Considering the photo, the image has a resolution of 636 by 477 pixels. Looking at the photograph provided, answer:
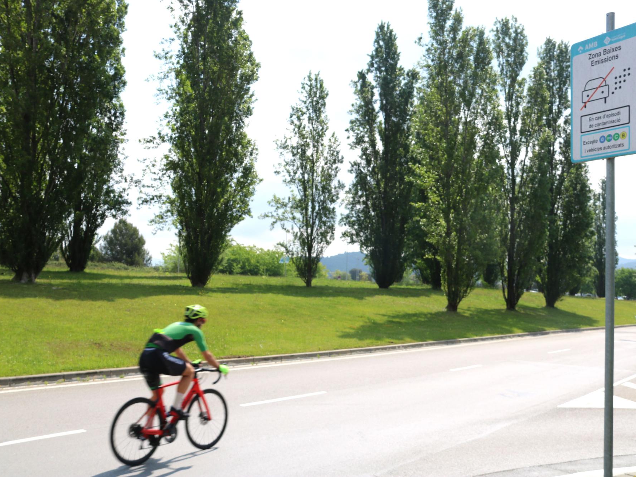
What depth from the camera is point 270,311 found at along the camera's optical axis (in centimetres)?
2366

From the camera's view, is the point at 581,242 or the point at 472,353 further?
the point at 581,242

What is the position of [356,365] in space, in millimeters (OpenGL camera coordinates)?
(1060, -3485, -14188)

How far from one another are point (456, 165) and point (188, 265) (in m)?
16.7

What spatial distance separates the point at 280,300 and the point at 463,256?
36.7ft

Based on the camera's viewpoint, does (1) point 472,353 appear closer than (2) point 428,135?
Yes

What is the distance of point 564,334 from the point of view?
2906 cm

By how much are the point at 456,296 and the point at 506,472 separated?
25902 millimetres

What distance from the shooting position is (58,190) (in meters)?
23.6

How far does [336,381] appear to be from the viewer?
1160 cm

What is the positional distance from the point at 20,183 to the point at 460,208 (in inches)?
893

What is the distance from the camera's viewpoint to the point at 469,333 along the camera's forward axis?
2421 centimetres

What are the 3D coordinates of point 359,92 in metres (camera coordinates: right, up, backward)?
(3.59, 12.59, -44.73)

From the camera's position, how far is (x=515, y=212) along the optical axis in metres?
38.9

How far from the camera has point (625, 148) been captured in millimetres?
3770

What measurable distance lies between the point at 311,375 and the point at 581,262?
39.6m

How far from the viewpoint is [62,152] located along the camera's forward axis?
78.0 ft

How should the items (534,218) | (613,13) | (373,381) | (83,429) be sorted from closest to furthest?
(613,13) → (83,429) → (373,381) → (534,218)

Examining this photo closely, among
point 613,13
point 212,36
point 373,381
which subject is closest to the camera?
point 613,13

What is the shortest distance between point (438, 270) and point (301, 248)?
14405 mm

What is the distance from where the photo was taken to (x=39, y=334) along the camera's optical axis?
14.6 meters

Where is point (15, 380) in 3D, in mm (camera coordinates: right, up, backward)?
(-6187, -2898, -10720)

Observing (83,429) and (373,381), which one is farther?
(373,381)
